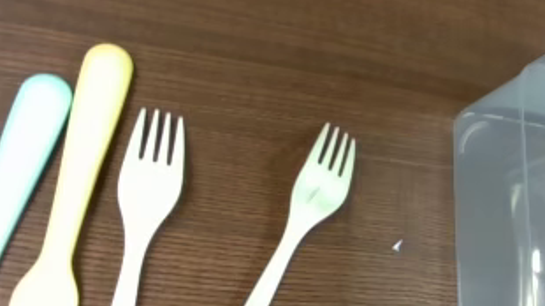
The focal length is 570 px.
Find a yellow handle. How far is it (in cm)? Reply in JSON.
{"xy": [106, 71], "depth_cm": 26.3}
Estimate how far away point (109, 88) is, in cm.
26.2
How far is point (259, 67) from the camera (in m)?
0.304
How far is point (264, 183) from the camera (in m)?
0.290
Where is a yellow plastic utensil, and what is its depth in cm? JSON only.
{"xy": [46, 299], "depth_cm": 23.3}
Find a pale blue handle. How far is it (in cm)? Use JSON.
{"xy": [39, 113], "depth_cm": 24.8}
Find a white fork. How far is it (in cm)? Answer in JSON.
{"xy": [320, 192], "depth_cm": 28.6}
